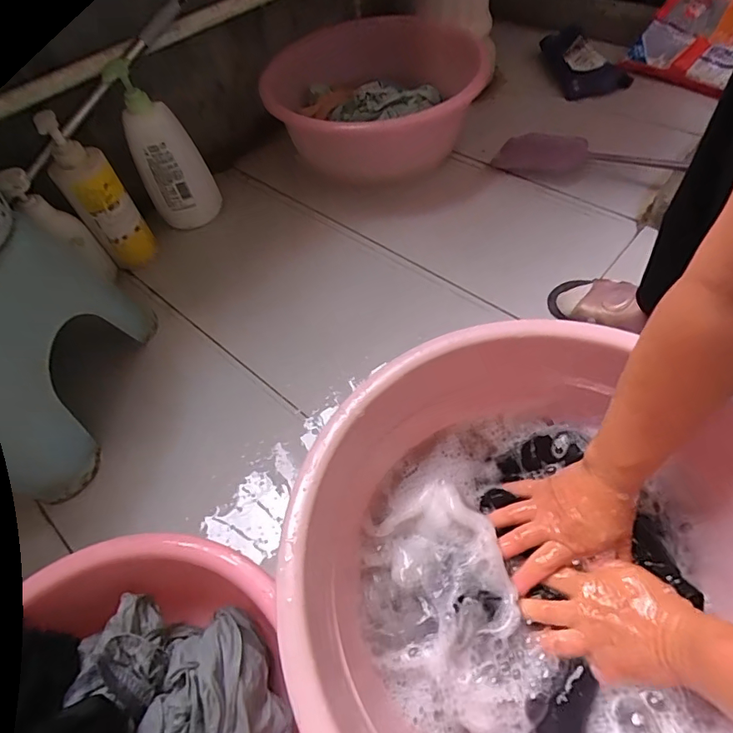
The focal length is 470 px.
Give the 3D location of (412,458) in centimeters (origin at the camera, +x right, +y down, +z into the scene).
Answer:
(4.9, 9.7, 49.5)

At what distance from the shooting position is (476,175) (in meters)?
0.848

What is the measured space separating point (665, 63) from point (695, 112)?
170 mm

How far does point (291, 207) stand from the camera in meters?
0.862

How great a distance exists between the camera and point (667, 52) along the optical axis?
0.903 m

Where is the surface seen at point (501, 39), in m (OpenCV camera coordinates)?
(0.295, -0.713, 1.029)

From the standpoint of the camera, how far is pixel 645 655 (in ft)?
1.249

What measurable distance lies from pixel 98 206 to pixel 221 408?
0.346 meters

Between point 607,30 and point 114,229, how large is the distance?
109.2 centimetres

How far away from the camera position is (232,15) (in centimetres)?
75.6

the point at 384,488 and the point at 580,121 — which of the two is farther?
the point at 580,121

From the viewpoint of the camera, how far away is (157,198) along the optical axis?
77.3 centimetres

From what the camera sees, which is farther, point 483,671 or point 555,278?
point 555,278

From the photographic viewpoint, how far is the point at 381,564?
1.481 feet

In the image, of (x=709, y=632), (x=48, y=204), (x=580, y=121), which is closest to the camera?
(x=709, y=632)

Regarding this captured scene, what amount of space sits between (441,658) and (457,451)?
0.627 feet

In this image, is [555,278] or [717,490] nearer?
[717,490]

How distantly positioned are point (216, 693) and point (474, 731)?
217 mm

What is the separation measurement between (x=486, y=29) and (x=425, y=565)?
95.7 cm

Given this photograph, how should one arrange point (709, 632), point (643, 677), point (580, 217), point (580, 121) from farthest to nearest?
point (580, 121)
point (580, 217)
point (643, 677)
point (709, 632)

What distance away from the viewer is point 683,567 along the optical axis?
0.452 metres

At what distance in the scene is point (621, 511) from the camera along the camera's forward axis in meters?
0.419

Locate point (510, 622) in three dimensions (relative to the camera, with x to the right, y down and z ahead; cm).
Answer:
(12.6, 22.4, 41.2)
